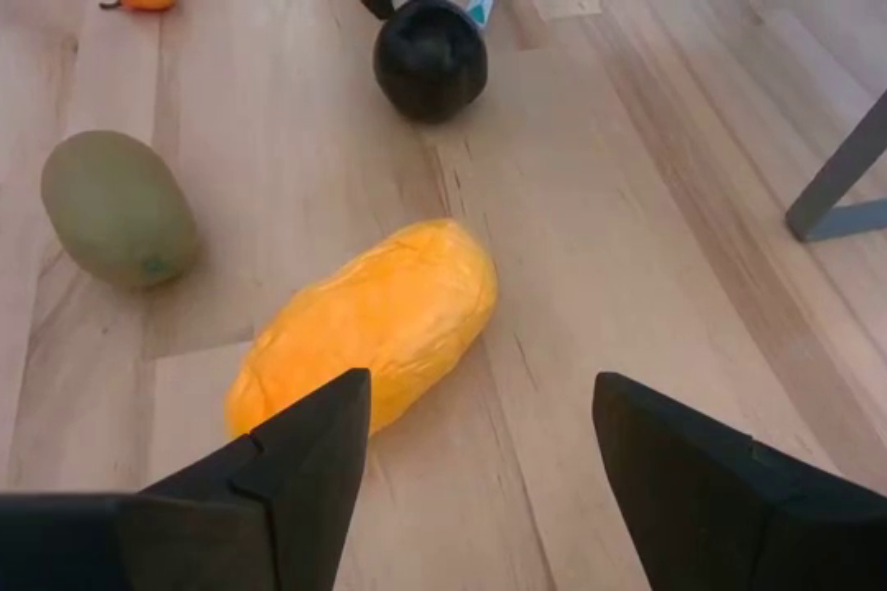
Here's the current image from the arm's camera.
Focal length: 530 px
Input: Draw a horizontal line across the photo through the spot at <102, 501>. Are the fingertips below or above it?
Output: above
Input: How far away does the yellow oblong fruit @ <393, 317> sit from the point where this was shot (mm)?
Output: 173
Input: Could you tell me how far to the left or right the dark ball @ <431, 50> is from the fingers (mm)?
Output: left: 17
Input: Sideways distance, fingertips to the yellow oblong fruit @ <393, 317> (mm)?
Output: left: 27
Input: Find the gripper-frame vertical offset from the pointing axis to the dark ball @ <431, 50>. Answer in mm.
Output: up: 78
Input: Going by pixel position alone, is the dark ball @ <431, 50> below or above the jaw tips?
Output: above
